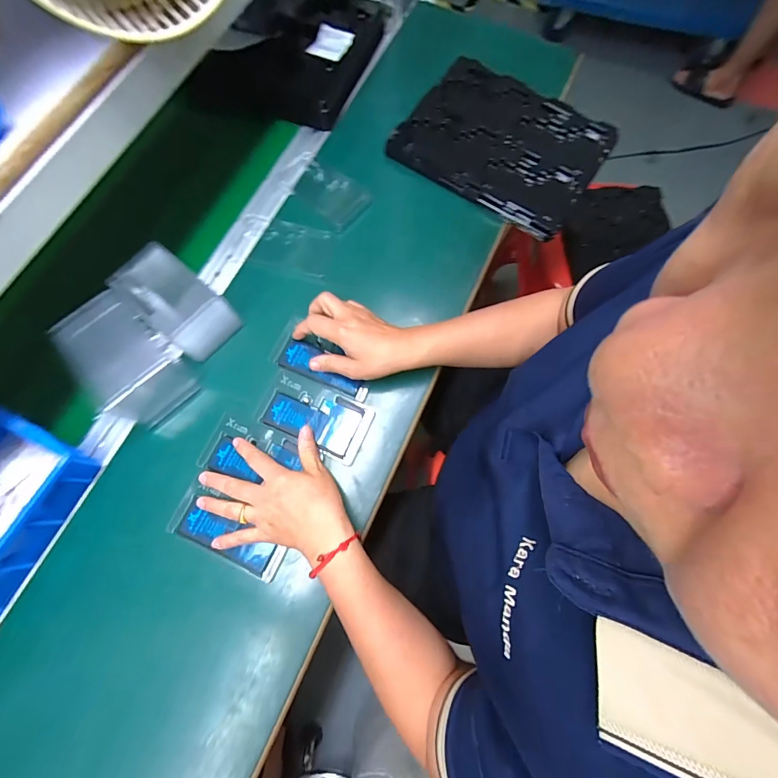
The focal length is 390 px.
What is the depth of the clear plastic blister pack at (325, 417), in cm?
45.4
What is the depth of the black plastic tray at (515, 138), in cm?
56.6
